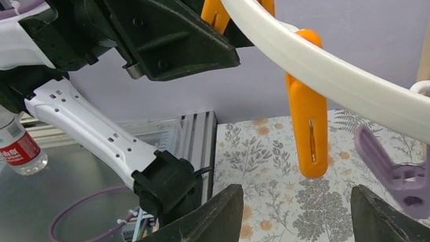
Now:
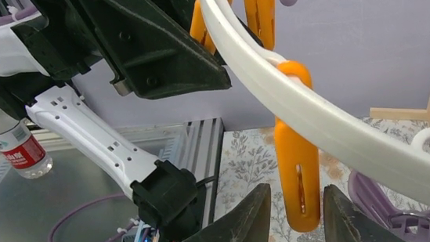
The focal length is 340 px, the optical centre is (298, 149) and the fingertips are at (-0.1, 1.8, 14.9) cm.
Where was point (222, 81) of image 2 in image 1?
[232, 59]
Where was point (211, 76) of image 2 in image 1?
[221, 55]
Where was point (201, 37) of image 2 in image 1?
[212, 20]
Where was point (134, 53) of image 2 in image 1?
[147, 38]
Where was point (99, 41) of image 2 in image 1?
[113, 28]
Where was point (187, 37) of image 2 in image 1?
[199, 19]
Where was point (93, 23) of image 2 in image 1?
[109, 10]
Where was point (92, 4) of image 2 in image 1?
out of view
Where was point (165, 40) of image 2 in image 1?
[178, 23]
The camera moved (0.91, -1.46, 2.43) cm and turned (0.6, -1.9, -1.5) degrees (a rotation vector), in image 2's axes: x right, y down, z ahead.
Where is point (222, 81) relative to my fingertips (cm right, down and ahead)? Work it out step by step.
Same point in image 1: (232, 59)
Lens distortion: small
With the camera's turn undone = (232, 59) rotated by (-0.6, 1.9, 1.5) degrees = (246, 62)
Disparity in x = 246 - 222 = 24 px
Pixels from centre = 246 - 298 = -52 px
Depth = (focal length · move right - pixels from centre · move ahead) / disparity = (340 · 0.91 - (-52) · 2.43) / 24 = (309.4 - (-126.36)) / 24 = 435.76 / 24 = 18.2 cm
Right of the camera = (x - centre x) · depth / focal length = (222 - 298) · 18.2 / 340 = -4.1 cm
Down from the camera = (y - centre y) · depth / focal length = (81 - 149) · 18.2 / 340 = -3.6 cm
From the fingertips = (right, down, depth) - fingertips = (-4.1, -3.6, 18.2) - (-0.1, 1.8, 14.9) = (-4.0, -5.4, 3.3) cm
Is that point where the fingertips would close? no
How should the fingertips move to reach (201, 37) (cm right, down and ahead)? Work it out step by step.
Same point in image 1: (212, 20)
Lens distortion: small
With the camera's turn undone = (212, 20) rotated by (-0.6, 1.9, 1.5) degrees = (228, 23)
Disparity in x = 228 - 201 = 27 px
Pixels from centre = 228 - 298 = -70 px
Depth = (focal length · move right - pixels from centre · move ahead) / disparity = (340 · 0.91 - (-70) · 2.43) / 27 = (309.4 - (-170.1)) / 27 = 479.5 / 27 = 17.8 cm
Right of the camera = (x - centre x) · depth / focal length = (201 - 298) · 17.8 / 340 = -5.1 cm
Down from the camera = (y - centre y) · depth / focal length = (37 - 149) · 17.8 / 340 = -5.9 cm
From the fingertips = (right, down, depth) - fingertips = (-5.1, -5.9, 17.8) - (-0.1, 1.8, 14.9) = (-5.0, -7.7, 2.9) cm
Is that point where the fingertips would close? no
